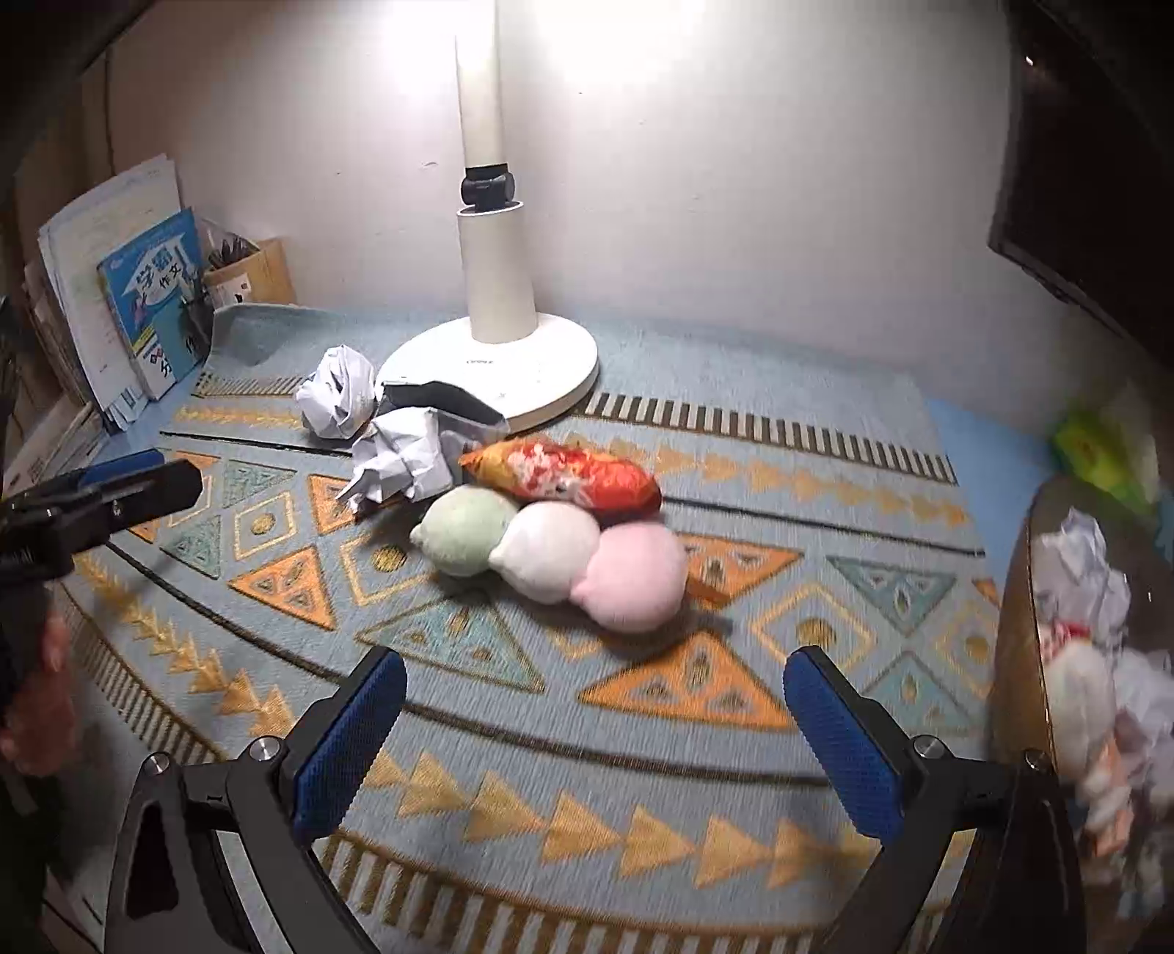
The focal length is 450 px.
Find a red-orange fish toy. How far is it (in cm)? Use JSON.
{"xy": [562, 475], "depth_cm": 18.4}
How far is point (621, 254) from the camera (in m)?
0.301
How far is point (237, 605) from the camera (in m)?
0.180
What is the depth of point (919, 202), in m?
0.198
